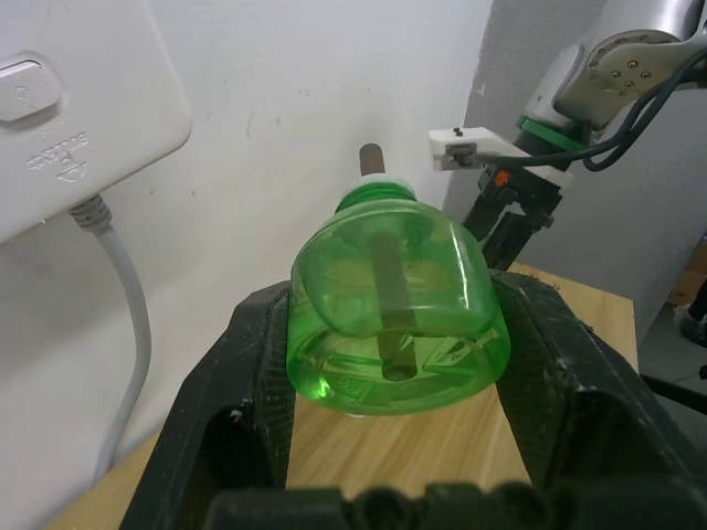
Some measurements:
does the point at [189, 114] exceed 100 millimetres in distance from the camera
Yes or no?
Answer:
Yes
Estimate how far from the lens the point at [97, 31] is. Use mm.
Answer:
121
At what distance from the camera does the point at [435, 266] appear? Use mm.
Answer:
80
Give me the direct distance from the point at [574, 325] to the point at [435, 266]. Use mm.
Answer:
25
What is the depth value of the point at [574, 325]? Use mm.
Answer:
73
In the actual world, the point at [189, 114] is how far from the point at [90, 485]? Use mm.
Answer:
249
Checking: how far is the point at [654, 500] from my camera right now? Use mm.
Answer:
54
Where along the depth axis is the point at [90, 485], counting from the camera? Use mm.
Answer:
270
